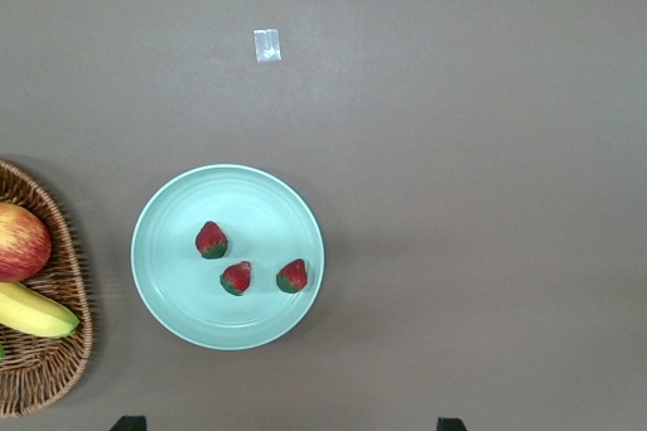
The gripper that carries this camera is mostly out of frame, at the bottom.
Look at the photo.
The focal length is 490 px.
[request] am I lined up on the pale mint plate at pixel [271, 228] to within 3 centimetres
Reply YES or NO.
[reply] NO
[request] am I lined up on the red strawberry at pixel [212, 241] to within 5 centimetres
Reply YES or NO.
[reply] NO
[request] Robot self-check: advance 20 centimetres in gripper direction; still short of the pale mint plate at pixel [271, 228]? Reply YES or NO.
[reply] YES
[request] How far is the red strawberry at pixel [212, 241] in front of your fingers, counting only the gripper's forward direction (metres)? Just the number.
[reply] 0.334
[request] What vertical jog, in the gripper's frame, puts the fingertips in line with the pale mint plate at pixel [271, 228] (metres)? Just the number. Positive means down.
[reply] -0.046
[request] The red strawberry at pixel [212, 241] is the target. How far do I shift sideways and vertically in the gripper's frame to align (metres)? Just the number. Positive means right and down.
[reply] [-0.103, -0.035]
